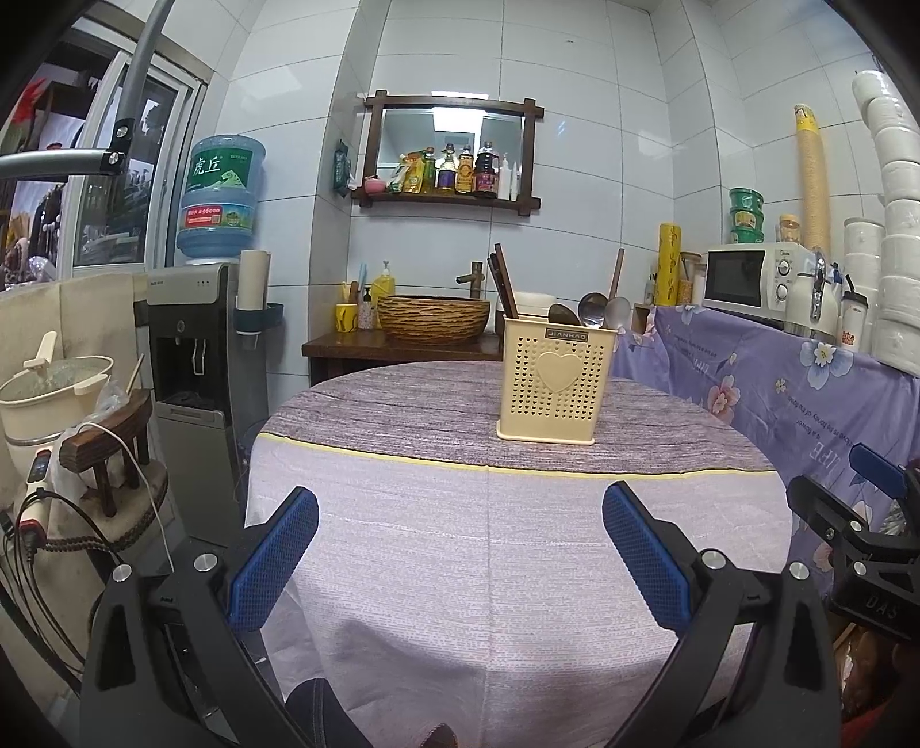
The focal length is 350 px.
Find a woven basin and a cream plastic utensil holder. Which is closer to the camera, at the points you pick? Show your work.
Woven basin: pixel (433, 315), depth ~ 103.6 cm
Cream plastic utensil holder: pixel (554, 380), depth ~ 42.6 cm
Compare the depths: 42.6 < 103.6
Closer: cream plastic utensil holder
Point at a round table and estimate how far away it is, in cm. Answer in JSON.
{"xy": [437, 553], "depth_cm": 24.6}
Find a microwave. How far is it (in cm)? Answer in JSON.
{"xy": [748, 278], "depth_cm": 82.0}
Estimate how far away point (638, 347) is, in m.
1.033
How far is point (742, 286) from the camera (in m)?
0.857
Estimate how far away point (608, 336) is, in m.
0.402
